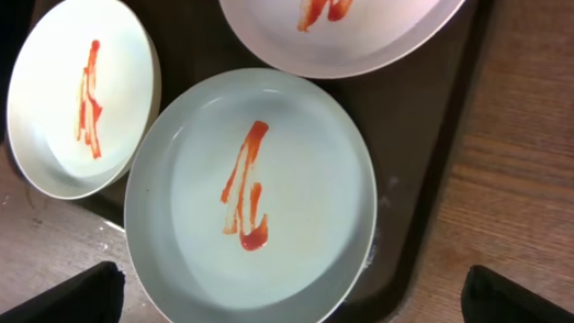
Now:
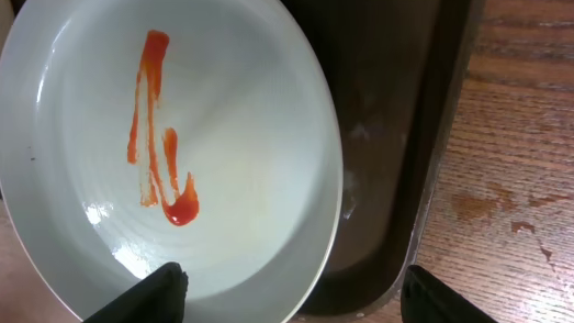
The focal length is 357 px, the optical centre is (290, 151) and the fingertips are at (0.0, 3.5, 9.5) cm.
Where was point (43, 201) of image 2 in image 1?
[147, 219]
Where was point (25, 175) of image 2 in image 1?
[140, 200]
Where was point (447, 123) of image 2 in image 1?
[439, 200]
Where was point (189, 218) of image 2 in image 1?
[257, 245]
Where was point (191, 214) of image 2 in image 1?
[260, 243]
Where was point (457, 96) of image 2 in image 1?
[445, 184]
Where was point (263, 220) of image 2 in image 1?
[313, 252]
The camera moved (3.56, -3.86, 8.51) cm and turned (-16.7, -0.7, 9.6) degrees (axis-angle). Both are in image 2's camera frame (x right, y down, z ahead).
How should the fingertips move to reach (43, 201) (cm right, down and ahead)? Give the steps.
Match in image 1: (147, 219)
Lens distortion: small
With the camera's turn undone = (147, 219) rotated by (16.7, 0.7, -9.6) degrees = (159, 136)
Disparity in x = 159 - 43 = 116 px
Pixels from centre = 159 - 290 = -131 px
Depth = (focal length × move right - pixels from centre × move ahead) / disparity = (357 × 3.56 - (-131) × 8.51) / 116 = (1270.92 - (-1114.81)) / 116 = 2385.73 / 116 = 20.6 cm
Right of the camera ≈ -14.5 cm
Down from the camera ≈ 2.9 cm
From the fingertips = (right, down, depth) - fingertips = (-14.5, 2.9, 20.6) - (0.0, 3.5, 9.5) = (-14.5, -0.6, 11.1) cm
Between the fingers? no
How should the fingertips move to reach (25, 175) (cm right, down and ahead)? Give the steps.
Match in image 1: (140, 200)
Lens distortion: small
With the camera's turn undone = (140, 200) rotated by (16.7, 0.7, -9.6) degrees = (148, 120)
Disparity in x = 148 - 25 = 123 px
Pixels from centre = 148 - 290 = -142 px
Depth = (focal length × move right - pixels from centre × move ahead) / disparity = (357 × 3.56 - (-142) × 8.51) / 123 = (1270.92 - (-1208.42)) / 123 = 2479.34 / 123 = 20.2 cm
Right of the camera ≈ -15.2 cm
Down from the camera ≈ 1.4 cm
From the fingertips = (right, down, depth) - fingertips = (-15.2, 1.4, 20.2) - (0.0, 3.5, 9.5) = (-15.2, -2.1, 10.7) cm
Between the fingers? no
